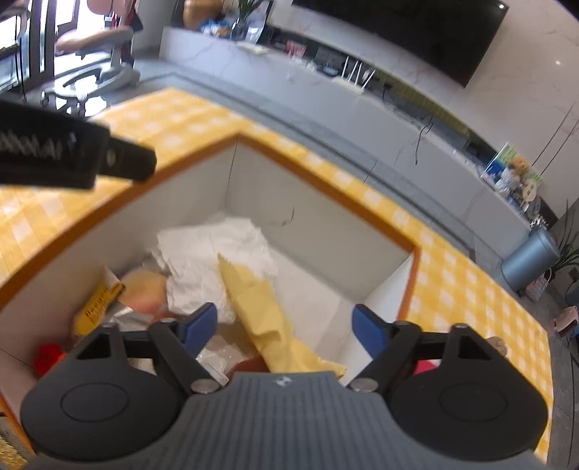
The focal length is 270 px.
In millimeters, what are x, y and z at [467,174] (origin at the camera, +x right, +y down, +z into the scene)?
(1044, -398, 1274)

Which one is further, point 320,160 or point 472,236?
point 472,236

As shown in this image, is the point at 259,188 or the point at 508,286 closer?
the point at 259,188

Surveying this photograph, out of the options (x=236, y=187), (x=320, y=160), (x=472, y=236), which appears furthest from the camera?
(x=472, y=236)

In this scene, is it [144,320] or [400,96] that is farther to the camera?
[400,96]

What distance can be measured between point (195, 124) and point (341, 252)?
366 millimetres

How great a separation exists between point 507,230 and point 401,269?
1661 millimetres

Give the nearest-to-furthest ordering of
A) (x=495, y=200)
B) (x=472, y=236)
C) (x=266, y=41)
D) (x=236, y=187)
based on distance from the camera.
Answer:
1. (x=236, y=187)
2. (x=495, y=200)
3. (x=472, y=236)
4. (x=266, y=41)

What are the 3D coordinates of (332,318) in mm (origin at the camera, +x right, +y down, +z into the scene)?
(50, 81, 283)

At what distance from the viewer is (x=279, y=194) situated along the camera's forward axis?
279 millimetres

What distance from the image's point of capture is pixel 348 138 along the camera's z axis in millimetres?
1536

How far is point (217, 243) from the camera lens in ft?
0.818

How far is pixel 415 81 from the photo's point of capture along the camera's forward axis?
131.8 cm

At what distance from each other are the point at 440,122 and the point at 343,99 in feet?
2.138

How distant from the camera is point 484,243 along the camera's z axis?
4.653ft

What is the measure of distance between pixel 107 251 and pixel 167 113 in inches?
14.94

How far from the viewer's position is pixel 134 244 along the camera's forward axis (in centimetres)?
21.8

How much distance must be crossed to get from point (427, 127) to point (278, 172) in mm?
1587

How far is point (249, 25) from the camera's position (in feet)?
4.800

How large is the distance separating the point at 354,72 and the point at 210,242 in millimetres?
1676

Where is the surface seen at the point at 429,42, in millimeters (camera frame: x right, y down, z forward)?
(804, -1132, 1048)

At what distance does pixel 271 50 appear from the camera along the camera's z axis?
1508 mm

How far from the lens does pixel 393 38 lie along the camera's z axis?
1.142 meters
